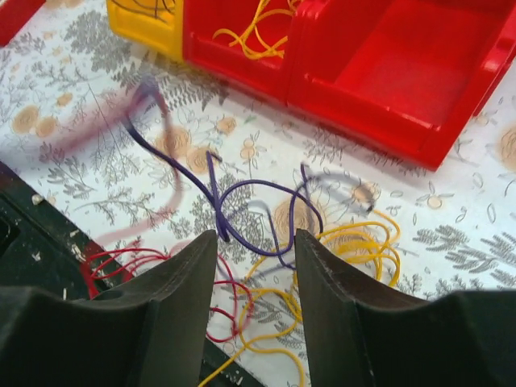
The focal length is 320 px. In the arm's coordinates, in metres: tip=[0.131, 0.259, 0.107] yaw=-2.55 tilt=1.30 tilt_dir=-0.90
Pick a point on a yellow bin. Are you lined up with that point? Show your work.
Yellow bin: pixel (151, 23)
Spot straight below the gripper: (291, 272)
Error right in the picture ≈ -0.120 m
Error up in the picture ≈ 0.237 m
Picture right, in the arm's axes = (cos(yaw), sin(yaw)) = (cos(-2.55), sin(-2.55)) = (-0.830, -0.558)
Picture up, in the arm's axes = (-sin(yaw), cos(yaw)) = (0.558, -0.830)
Move = error right × picture right + error up × picture up = -0.120 × (-0.830, -0.558) + 0.237 × (0.558, -0.830) = (0.232, -0.130) m
Goal = tip + move = (0.131, 0.259) + (0.232, -0.130) = (0.363, 0.129) m
Length of the move = √(0.232² + (-0.130)²) = 0.266 m
Lined up (within 0.02 m)? 0.266 ≥ 0.02, so no
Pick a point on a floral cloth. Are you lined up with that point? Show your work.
Floral cloth: pixel (65, 66)
Spot straight below the gripper: (291, 272)
Error right in the picture ≈ -0.277 m
Error up in the picture ≈ 0.269 m
Picture right, in the arm's axes = (cos(yaw), sin(yaw)) = (cos(-2.55), sin(-2.55)) = (-0.830, -0.558)
Picture up, in the arm's axes = (-sin(yaw), cos(yaw)) = (0.558, -0.830)
Move = error right × picture right + error up × picture up = -0.277 × (-0.830, -0.558) + 0.269 × (0.558, -0.830) = (0.380, -0.069) m
Goal = tip + move = (0.131, 0.259) + (0.380, -0.069) = (0.511, 0.190) m
Length of the move = √(0.380² + (-0.069)²) = 0.386 m
Lined up (within 0.02 m)? 0.386 ≥ 0.02, so no
